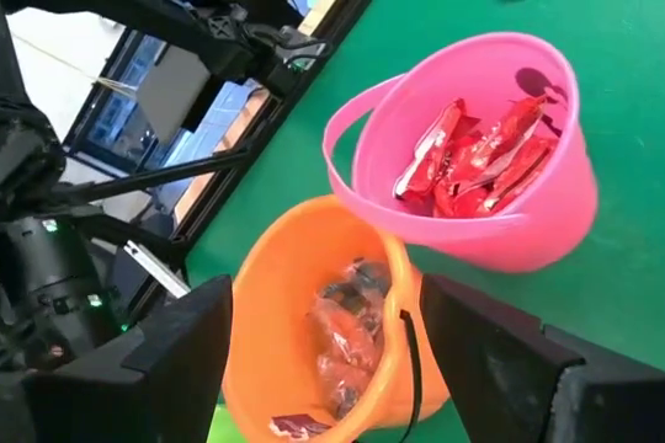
- Is the pink bucket @ 535,234 right of the gripper or left of it?
- Going by the photo, right.
- How far am I from the orange bucket @ 266,283, measured at the fingertips? Report lengths in millimetres. A rough figure will do.
- Around 213 mm, I'd say.
- How far must you still advance to be level with the pink bucket @ 535,234? Report lengths in millimetres. A rough figure will do.
- 116 mm along the approach axis.
